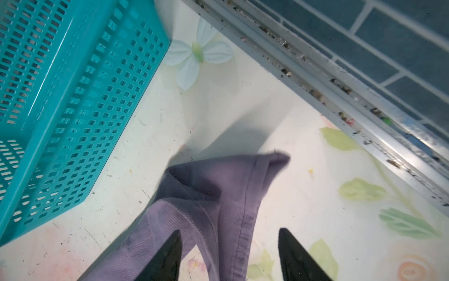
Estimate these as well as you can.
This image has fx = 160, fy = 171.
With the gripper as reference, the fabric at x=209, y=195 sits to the left.
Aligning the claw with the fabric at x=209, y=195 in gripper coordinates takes 0.02 meters left and 0.05 meters down.
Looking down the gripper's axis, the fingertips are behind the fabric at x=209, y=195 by 0.08 meters.
